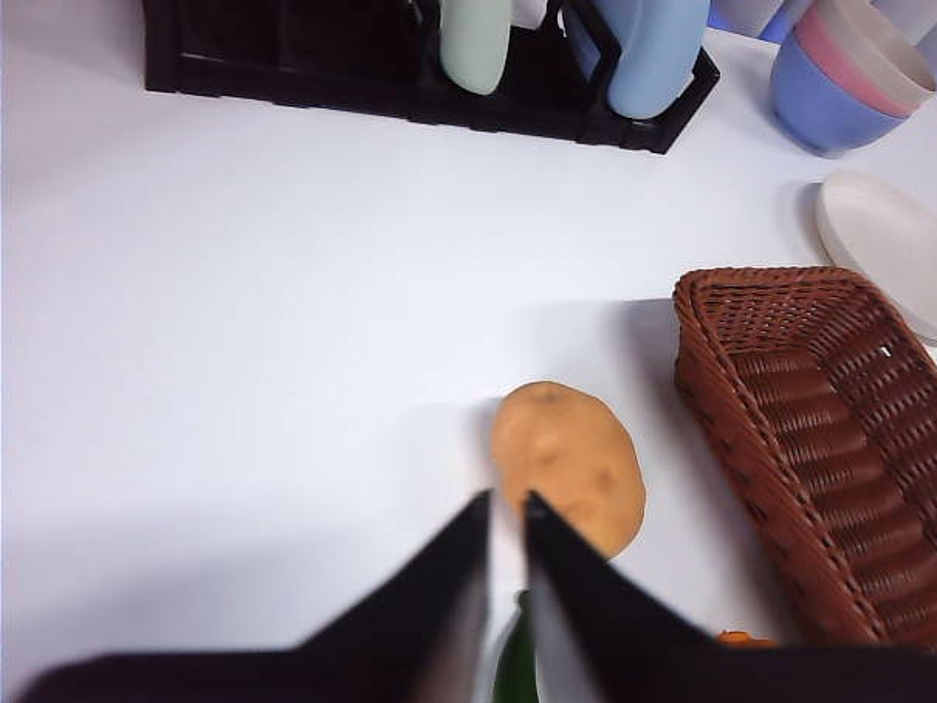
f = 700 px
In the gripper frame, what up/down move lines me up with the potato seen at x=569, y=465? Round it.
For the arm to point straight at the potato seen at x=569, y=465, its up/down shift in the tool frame is 0.08 m down.
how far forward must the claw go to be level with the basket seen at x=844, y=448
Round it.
The forward offset of the basket seen at x=844, y=448 from the gripper's fingertips along the gripper's pointing direction is 0.28 m.
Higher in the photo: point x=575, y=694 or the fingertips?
The fingertips are higher in the photo.
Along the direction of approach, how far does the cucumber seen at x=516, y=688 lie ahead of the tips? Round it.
Depth-wise, along the approach, the cucumber seen at x=516, y=688 lies in front of the fingers by 0.11 m.
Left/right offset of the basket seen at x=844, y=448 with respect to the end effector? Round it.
To line the gripper up with the basket seen at x=844, y=448, it needs to move 0.21 m right.
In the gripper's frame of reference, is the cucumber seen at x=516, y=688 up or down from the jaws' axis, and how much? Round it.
For the arm to point straight at the cucumber seen at x=516, y=688, its up/down shift in the gripper frame is 0.15 m down.
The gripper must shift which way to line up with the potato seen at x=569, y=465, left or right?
The lateral correction needed for the potato seen at x=569, y=465 is to the right.
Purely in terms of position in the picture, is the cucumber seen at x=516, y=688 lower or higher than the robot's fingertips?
In the picture, the cucumber seen at x=516, y=688 appears lower than the robot's fingertips.
